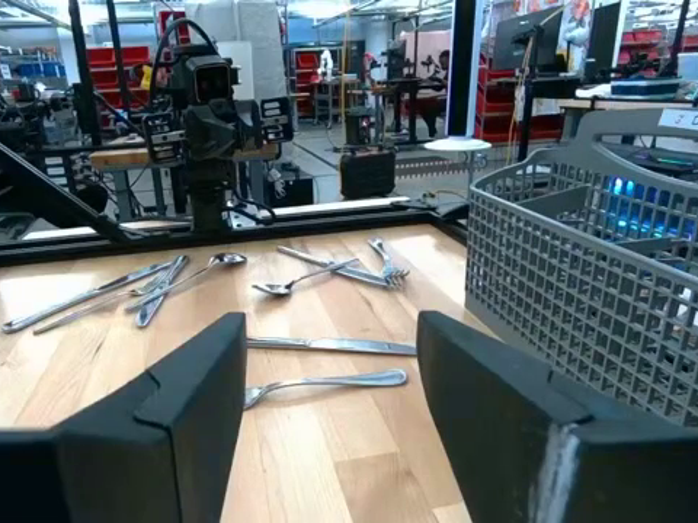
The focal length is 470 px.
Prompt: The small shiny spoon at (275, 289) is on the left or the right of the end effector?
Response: Left

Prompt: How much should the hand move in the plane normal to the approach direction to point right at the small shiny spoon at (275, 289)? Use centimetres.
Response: 2.7 centimetres to the left, 17.1 centimetres down

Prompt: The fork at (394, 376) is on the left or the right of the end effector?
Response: Right

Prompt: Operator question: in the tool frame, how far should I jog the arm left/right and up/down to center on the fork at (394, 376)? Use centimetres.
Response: 7.6 centimetres to the right, 17.0 centimetres down

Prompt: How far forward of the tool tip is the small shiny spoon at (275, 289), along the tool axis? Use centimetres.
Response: 41.3 centimetres

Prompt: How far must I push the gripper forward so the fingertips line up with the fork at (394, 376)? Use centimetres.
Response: 23.5 centimetres

